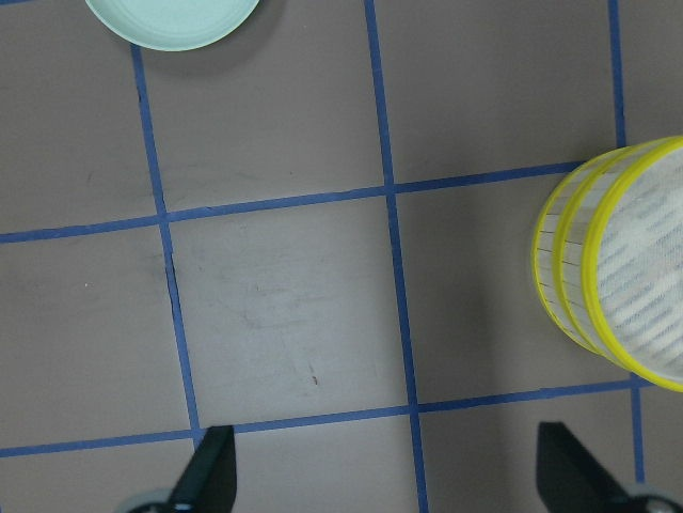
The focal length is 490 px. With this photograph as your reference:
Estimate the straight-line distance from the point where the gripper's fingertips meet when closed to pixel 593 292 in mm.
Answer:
303

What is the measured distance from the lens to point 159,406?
1.786 feet

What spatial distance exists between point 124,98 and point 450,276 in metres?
0.387

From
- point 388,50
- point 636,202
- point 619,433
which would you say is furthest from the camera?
point 619,433

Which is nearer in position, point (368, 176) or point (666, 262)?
point (666, 262)

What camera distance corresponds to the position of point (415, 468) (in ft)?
1.796

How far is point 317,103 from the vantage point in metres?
0.507

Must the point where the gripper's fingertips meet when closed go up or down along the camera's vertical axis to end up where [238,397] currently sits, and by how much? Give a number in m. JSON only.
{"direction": "down", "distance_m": 0.097}

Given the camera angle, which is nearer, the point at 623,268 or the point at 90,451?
the point at 623,268

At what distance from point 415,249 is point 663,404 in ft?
1.049

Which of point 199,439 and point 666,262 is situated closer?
point 666,262

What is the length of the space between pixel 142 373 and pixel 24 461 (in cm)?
17.4

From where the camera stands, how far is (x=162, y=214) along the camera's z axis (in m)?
0.522

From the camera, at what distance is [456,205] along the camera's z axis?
0.516 m

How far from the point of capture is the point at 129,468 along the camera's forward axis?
1.812 ft

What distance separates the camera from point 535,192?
1.683 feet

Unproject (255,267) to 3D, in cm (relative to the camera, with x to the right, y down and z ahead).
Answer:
(-9.7, 1.3, 52.6)

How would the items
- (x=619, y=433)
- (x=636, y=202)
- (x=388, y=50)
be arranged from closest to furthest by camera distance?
(x=636, y=202), (x=388, y=50), (x=619, y=433)

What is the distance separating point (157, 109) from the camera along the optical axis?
51.0 centimetres

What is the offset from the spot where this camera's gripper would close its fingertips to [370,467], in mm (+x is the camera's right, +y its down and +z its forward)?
(16, 177, 388)

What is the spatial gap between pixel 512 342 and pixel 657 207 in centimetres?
19.3

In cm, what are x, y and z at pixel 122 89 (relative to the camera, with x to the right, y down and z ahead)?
(-23.1, -17.1, 50.8)

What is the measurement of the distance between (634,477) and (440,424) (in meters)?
0.224

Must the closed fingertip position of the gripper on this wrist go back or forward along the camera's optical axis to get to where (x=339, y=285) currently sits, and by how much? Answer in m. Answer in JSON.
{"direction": "forward", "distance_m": 0.367}

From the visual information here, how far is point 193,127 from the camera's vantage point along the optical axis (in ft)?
1.677

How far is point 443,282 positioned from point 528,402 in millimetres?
163

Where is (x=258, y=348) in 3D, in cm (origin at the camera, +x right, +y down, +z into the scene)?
(-9.5, 10.1, 53.6)
